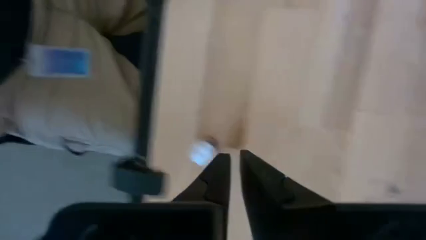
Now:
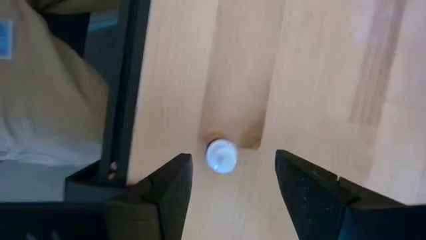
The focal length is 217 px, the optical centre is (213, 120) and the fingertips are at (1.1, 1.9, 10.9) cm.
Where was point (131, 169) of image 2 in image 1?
[153, 161]
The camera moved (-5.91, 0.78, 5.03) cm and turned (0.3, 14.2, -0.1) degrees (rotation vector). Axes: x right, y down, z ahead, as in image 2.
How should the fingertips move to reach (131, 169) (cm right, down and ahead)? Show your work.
Same point in image 1: (153, 161)
Lens distortion: small
With the camera's turn undone = (153, 161) rotated by (-0.3, -14.2, 0.1) degrees = (89, 167)
Shift in x = 89 - 131 = -42 px
Pixels from centre = 89 - 213 = -124 px
Depth = (focal length · move right - pixels from centre · move ahead) / shift = (217 · (-5.91) - (-124) · 5.03) / (-42) = (-1282.47 - (-623.72)) / (-42) = -658.75 / (-42) = 15.7 cm
Right of the camera = (x - centre x) · depth / focal length = (131 - 213) · 15.7 / 217 = -5.9 cm
Down from the camera = (y - centre y) · depth / focal length = (169 - 120) · 15.7 / 217 = 3.5 cm
Offset = (right, down, depth) - fingertips = (-5.9, 3.5, 15.7) - (1.1, 1.9, 10.9) = (-7.0, 1.6, 4.8) cm
Between the fingers? no
